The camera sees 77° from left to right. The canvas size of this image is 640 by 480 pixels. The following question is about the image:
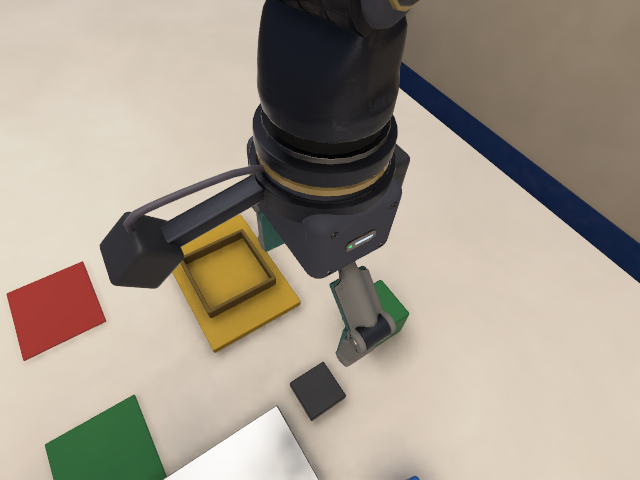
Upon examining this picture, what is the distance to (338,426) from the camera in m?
0.474

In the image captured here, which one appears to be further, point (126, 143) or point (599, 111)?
point (599, 111)

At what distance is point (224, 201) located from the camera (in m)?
0.179

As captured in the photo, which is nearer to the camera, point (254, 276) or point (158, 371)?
point (158, 371)

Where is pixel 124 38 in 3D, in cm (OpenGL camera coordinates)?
(-45.1, 46.4, -93.3)

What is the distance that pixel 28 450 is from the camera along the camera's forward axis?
1.456 feet

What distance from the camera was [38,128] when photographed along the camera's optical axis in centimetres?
74.3

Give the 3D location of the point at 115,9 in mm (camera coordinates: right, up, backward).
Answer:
(-509, 574, -1007)

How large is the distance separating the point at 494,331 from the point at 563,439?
5.62 inches

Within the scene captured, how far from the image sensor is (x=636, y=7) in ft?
3.897

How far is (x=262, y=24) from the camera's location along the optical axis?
141mm

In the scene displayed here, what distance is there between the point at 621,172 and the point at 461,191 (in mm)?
1090

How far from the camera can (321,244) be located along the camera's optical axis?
181 millimetres

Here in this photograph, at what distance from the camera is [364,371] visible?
1.685 ft

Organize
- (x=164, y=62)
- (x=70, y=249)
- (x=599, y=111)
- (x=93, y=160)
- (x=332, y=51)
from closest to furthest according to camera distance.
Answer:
(x=332, y=51) → (x=70, y=249) → (x=93, y=160) → (x=164, y=62) → (x=599, y=111)

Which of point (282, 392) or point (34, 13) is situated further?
point (34, 13)

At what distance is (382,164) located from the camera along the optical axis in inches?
6.66

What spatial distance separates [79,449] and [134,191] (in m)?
0.384

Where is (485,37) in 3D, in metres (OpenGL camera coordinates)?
(0.669, 0.818, -1.636)

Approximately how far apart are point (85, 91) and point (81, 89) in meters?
0.012

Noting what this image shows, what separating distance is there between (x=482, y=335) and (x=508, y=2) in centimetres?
146.3

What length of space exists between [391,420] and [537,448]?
0.171m

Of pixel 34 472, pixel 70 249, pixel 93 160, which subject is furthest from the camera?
pixel 93 160
